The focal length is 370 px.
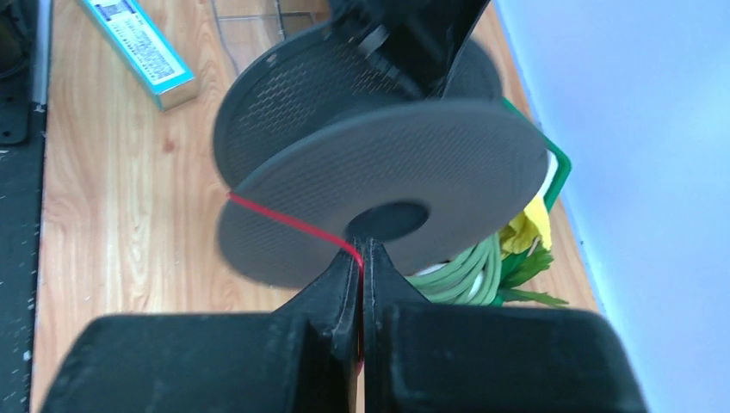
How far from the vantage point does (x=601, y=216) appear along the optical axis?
23.34 inches

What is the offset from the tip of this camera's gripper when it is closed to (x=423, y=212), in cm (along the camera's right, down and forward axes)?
(4.2, -1.3, 6.8)

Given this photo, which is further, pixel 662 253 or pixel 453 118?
pixel 662 253

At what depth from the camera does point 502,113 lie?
15.2 cm

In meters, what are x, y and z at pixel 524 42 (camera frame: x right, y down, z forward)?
(0.315, -0.312, 0.708)

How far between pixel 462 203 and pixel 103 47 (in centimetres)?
46.9

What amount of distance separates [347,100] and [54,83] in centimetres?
40.0

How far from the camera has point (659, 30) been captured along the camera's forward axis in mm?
504

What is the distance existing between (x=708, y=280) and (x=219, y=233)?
59.7 centimetres

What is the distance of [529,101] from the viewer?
2.244ft

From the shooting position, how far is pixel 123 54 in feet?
1.33

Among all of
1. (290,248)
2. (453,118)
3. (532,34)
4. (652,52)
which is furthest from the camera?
(532,34)

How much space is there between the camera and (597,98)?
0.59 meters

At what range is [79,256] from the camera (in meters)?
0.36

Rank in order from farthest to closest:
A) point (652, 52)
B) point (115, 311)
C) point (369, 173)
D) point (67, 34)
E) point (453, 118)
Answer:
point (652, 52) → point (67, 34) → point (115, 311) → point (369, 173) → point (453, 118)

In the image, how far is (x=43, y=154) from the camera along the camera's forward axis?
38.1cm

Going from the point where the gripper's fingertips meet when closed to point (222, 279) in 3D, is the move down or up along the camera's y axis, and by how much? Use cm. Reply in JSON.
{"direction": "down", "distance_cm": 6.3}

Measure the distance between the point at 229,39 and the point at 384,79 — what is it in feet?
1.30

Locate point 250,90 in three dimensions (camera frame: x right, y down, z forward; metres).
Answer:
(-0.057, -0.058, 0.190)

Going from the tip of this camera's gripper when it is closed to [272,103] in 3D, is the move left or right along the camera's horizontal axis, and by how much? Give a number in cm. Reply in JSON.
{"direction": "left", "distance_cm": 4.1}

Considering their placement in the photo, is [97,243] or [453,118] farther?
[97,243]

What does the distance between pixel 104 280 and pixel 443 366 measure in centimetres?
42.6

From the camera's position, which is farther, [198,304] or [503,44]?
[503,44]

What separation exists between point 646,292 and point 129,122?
28.75 inches

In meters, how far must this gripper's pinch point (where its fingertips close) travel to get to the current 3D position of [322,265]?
0.10

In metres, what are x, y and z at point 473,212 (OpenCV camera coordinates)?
(0.068, 0.005, 0.224)

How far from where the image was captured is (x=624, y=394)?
1.17 inches
